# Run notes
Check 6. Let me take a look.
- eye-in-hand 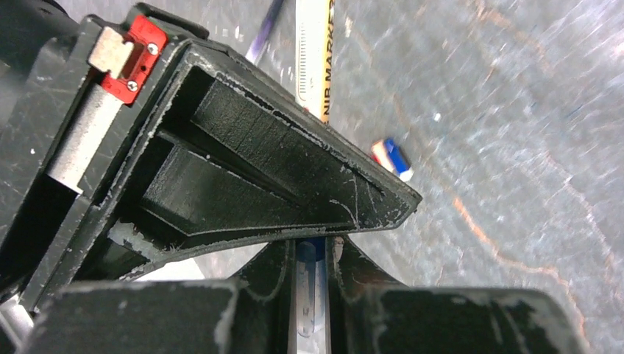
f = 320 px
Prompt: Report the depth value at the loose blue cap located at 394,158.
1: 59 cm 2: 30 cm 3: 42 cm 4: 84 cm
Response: 2

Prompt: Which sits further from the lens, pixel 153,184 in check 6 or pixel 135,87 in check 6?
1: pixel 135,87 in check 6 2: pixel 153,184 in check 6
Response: 2

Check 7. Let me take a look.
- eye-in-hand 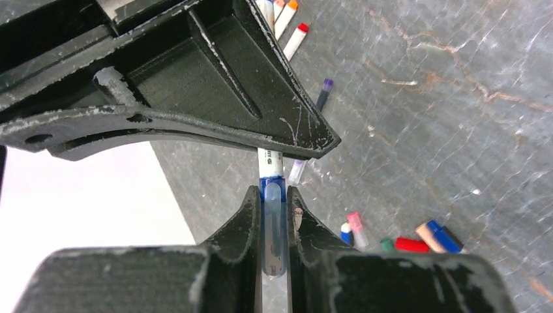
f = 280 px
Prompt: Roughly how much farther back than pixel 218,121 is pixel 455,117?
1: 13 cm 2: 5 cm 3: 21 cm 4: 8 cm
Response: 1

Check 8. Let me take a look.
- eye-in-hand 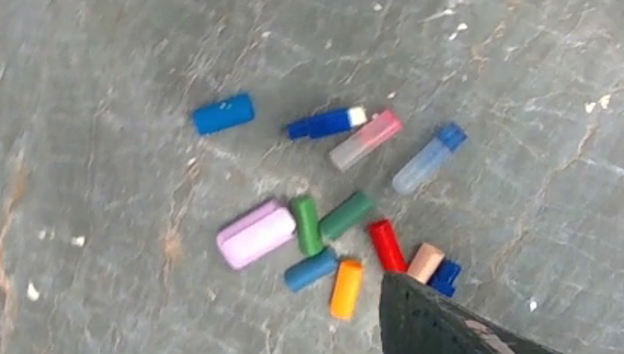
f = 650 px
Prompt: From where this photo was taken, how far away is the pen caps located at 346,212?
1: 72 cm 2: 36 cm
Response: 2

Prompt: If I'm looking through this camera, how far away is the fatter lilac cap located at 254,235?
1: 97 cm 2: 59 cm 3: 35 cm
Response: 3

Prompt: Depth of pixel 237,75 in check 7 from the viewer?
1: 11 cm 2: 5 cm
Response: 1

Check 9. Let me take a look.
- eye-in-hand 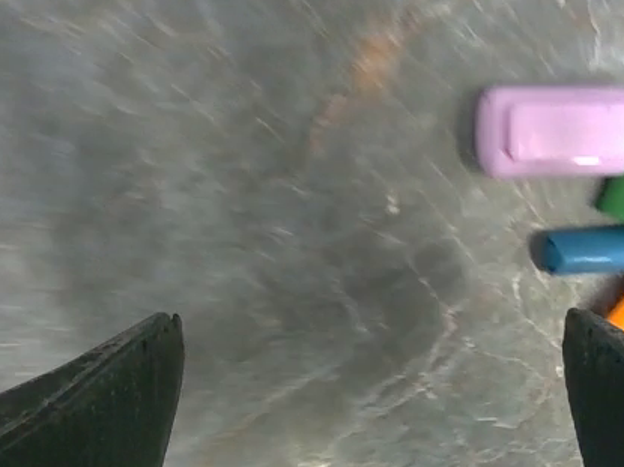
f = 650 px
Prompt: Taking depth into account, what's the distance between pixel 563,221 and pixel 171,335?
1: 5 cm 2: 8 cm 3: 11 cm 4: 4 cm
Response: 3

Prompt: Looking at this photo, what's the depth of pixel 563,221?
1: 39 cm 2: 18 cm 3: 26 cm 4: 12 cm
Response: 2

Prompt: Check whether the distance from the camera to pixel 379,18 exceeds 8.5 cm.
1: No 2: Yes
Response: 2

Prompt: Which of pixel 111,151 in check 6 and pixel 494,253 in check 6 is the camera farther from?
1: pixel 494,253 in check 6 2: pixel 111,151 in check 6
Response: 1

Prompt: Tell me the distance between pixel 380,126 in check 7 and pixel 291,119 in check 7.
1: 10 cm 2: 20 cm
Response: 2

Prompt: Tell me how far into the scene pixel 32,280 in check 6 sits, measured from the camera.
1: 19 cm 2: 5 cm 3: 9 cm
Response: 3

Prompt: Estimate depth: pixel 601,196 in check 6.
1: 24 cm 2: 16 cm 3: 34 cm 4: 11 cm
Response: 1

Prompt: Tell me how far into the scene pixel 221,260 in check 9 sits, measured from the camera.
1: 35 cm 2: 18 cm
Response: 2

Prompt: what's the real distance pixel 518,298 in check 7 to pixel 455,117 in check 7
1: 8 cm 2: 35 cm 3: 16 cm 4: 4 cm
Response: 3

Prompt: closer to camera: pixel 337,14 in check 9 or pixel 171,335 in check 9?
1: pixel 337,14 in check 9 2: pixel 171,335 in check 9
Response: 2

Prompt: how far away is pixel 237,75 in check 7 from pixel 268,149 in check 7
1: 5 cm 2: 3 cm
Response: 2

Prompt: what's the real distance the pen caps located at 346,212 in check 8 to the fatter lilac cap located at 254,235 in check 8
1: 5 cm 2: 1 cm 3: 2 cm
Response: 1

